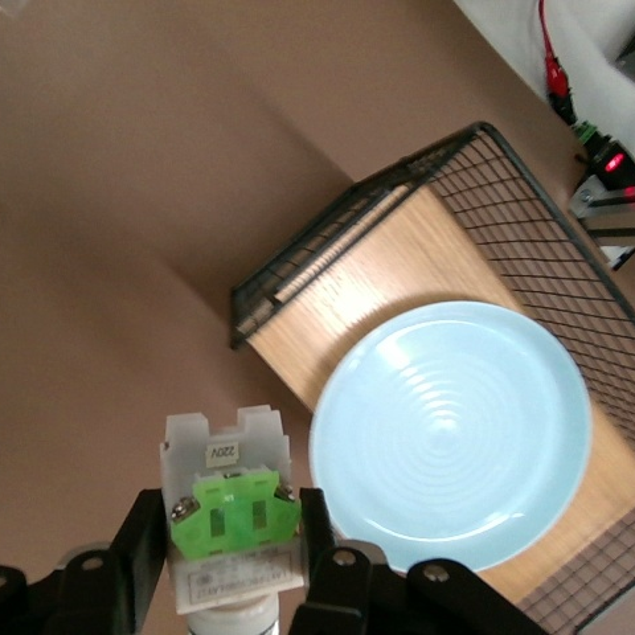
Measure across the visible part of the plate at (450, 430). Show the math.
True span ≈ 18.2 cm
Opposite edges: (309, 438), (590, 433)
Span in the image = √((590 - 309)² + (438 - 433)²) = 281 px
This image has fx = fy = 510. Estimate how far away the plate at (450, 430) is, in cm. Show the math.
Depth = focal length · true span / span in the image = 510 · 18.2 / 281 = 33.0 cm
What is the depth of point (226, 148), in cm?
46.0
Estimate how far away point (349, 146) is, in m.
0.47
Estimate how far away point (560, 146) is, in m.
0.48
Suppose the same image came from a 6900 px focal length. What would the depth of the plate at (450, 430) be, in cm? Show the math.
Depth = focal length · true span / span in the image = 6900 · 18.2 / 281 = 446.9 cm
